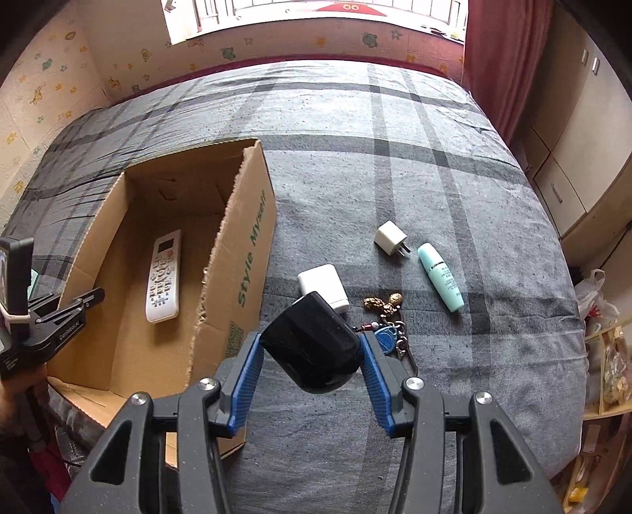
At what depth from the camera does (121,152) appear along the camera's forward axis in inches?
18.78

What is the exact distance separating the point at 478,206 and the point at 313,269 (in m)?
0.29

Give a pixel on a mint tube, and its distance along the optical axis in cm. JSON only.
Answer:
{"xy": [440, 276], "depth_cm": 25.0}

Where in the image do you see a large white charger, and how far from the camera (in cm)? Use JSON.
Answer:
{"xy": [323, 283], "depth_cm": 25.1}

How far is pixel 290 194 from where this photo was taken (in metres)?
0.33

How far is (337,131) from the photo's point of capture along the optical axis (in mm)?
408

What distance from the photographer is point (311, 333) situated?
103 millimetres

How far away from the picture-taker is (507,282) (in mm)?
252

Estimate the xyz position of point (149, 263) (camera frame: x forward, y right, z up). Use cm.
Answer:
(30.0, -23.9, 1.7)

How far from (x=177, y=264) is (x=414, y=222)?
0.32 metres

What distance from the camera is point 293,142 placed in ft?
1.31

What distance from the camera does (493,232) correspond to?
29.1cm

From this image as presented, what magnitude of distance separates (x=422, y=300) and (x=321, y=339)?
0.20m

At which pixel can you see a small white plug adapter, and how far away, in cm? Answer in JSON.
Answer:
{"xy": [391, 237], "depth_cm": 27.5}

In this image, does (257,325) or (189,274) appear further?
(189,274)

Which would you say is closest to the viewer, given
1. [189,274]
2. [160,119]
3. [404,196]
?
[189,274]

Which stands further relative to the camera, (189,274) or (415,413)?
(189,274)

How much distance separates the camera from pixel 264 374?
0.23 m

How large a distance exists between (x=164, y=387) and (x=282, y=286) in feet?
0.61

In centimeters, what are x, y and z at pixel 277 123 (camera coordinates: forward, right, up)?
(43.5, -7.1, 31.5)
